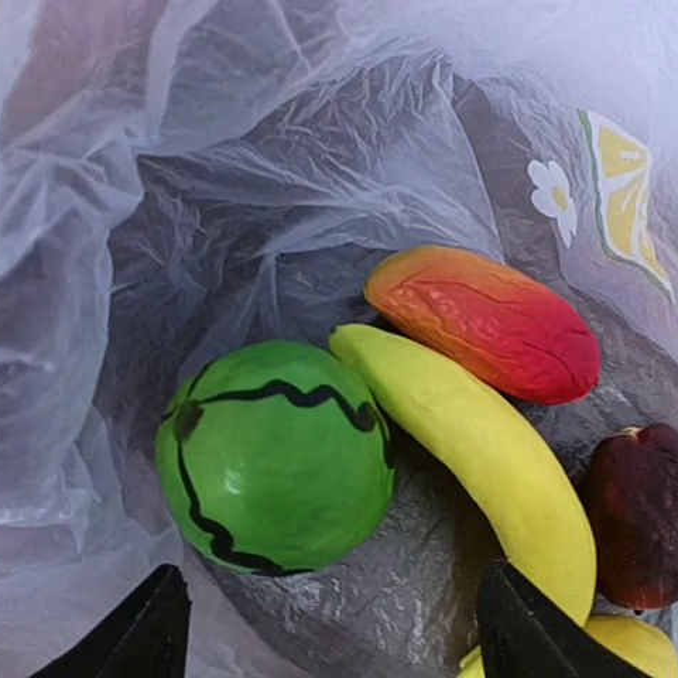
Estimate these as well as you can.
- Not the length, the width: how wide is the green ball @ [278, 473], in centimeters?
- 7.1 centimeters
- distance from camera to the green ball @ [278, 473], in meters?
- 0.124 meters
